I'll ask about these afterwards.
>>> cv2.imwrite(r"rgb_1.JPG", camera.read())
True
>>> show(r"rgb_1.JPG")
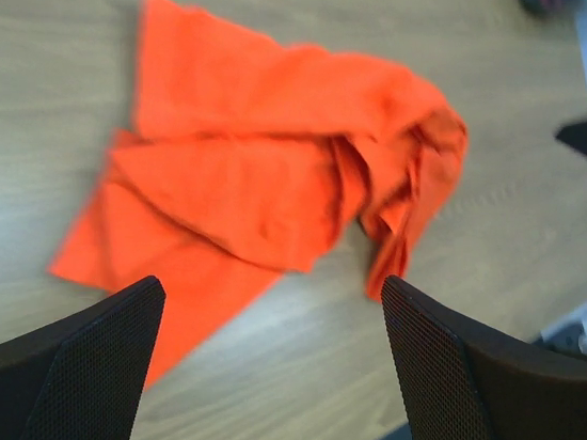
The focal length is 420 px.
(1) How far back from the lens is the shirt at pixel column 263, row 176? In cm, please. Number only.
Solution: 29.8
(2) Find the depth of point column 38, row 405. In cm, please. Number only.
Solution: 7.5
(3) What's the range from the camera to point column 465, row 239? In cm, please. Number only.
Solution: 47.8
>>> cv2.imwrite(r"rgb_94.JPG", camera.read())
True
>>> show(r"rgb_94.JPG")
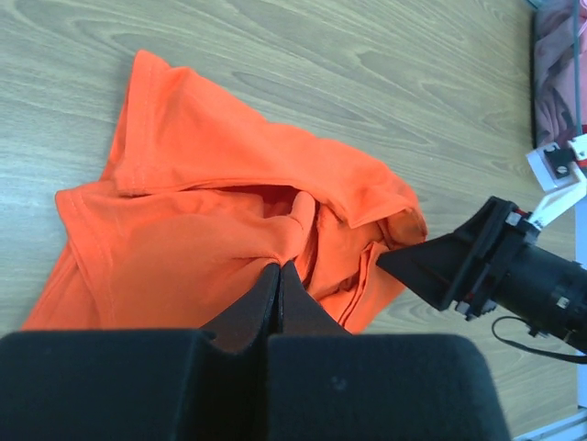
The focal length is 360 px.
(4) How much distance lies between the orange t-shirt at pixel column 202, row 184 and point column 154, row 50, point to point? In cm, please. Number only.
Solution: 11.7
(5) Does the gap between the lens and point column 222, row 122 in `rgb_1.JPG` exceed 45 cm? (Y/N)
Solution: N.
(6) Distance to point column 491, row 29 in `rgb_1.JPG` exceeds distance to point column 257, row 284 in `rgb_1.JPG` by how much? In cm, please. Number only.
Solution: 21.5
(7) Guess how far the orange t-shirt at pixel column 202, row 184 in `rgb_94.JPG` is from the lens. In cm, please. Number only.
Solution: 26.4
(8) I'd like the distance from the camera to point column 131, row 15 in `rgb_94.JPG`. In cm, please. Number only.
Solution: 27.1
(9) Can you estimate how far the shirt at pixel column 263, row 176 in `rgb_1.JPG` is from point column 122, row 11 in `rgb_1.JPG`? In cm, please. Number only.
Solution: 15.5
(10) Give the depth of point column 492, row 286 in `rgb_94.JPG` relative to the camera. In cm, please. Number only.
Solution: 27.4
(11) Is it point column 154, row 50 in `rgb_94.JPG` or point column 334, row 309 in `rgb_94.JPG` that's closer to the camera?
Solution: point column 154, row 50 in `rgb_94.JPG`
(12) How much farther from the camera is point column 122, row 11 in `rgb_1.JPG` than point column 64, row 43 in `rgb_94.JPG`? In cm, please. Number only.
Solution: 5.1
